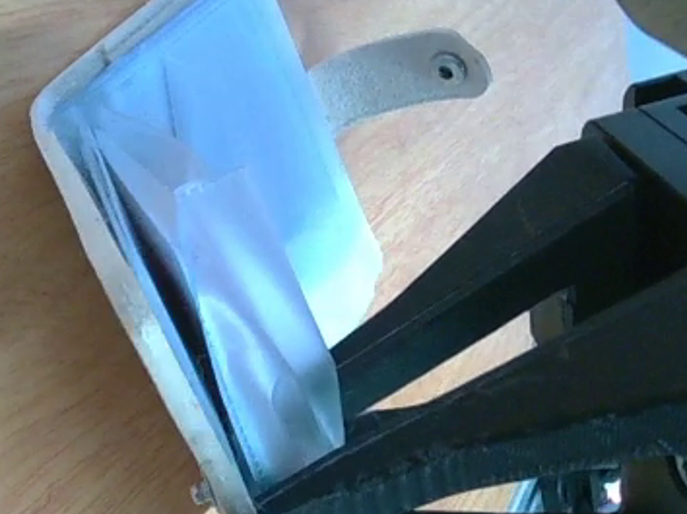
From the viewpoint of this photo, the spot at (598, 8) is 55.3 centimeters away.
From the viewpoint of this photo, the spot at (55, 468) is 13.5 centimeters away.
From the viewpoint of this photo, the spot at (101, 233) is 11.3 centimeters away.
